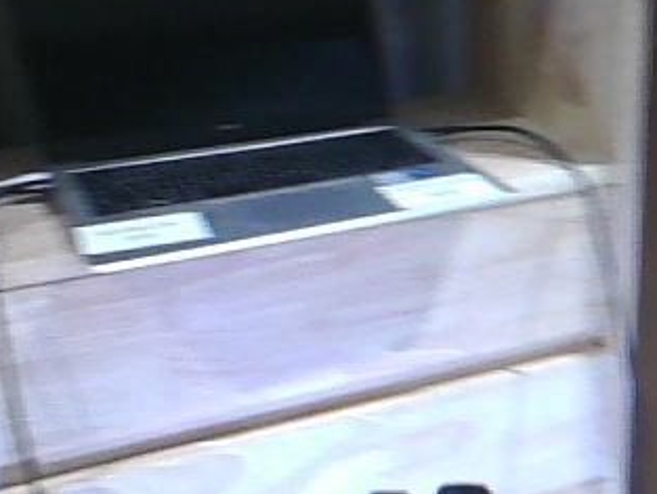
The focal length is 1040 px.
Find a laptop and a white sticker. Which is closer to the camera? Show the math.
Laptop: pixel (200, 40), depth ≈ 89.3 cm
White sticker: pixel (185, 228), depth ≈ 72.0 cm
Depths: 72.0 < 89.3
Answer: white sticker
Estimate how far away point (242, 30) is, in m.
0.905
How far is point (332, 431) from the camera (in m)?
0.734
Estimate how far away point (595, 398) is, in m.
0.942
